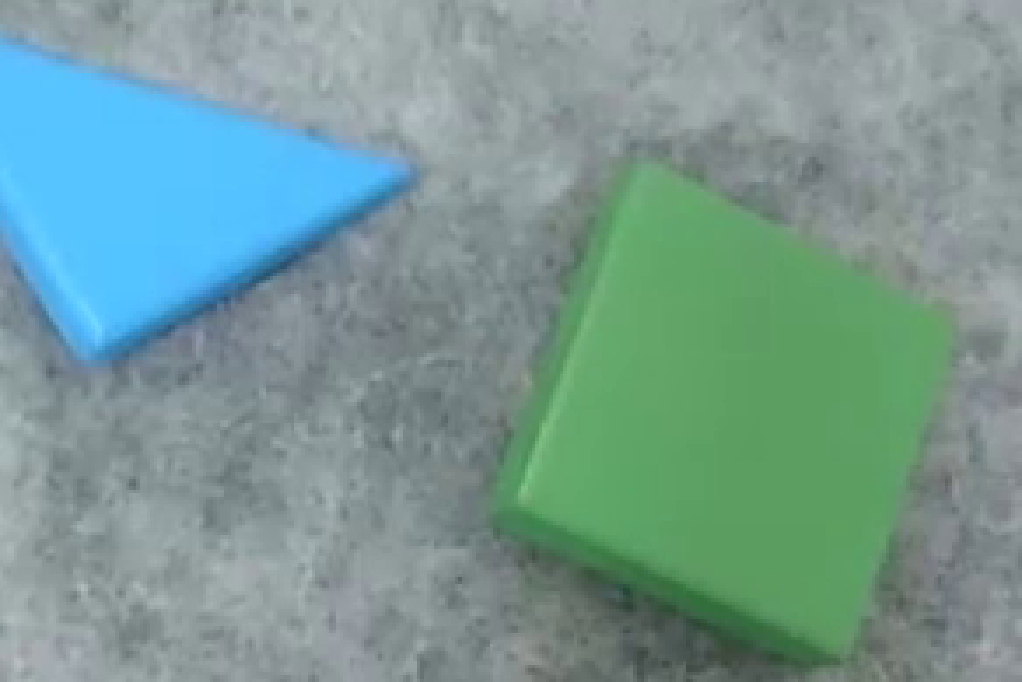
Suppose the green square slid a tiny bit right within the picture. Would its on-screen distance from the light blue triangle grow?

Yes

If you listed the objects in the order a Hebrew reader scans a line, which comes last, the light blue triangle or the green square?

The light blue triangle

